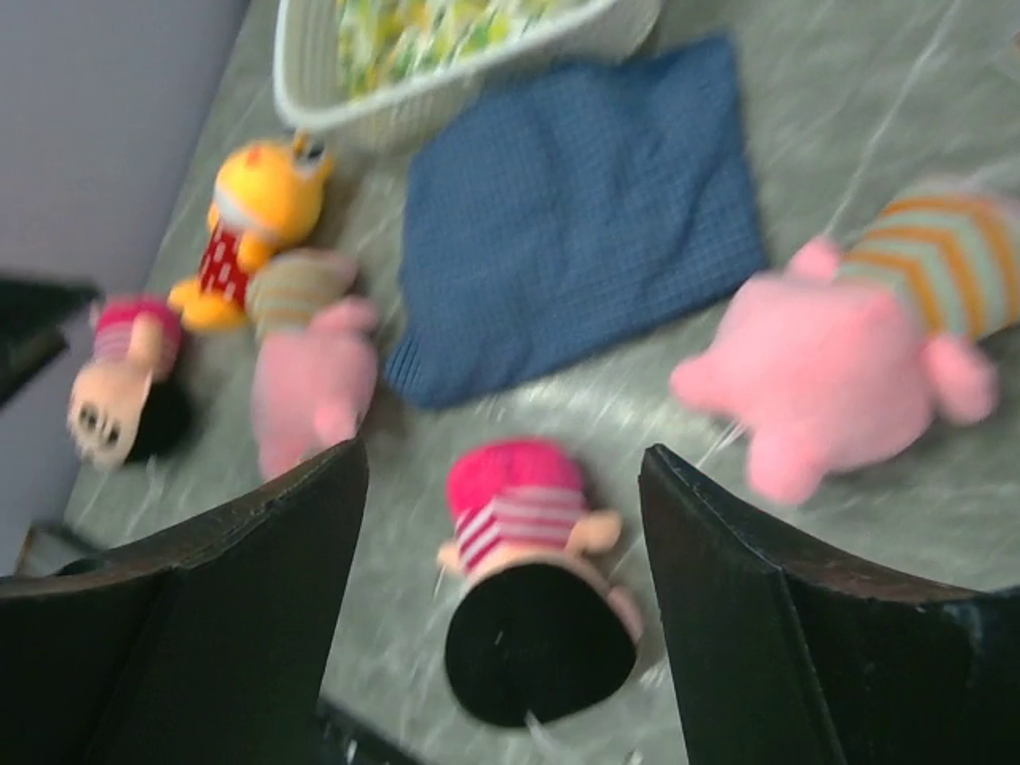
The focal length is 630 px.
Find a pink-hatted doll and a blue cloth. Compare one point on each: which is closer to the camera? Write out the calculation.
Pink-hatted doll: pixel (544, 636), depth ≈ 33.9 cm
Blue cloth: pixel (579, 214), depth ≈ 44.5 cm
Comparison: 33.9 < 44.5
Closer to the camera: pink-hatted doll
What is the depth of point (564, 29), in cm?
42.6
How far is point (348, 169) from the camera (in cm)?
61.6
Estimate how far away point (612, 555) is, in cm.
41.9
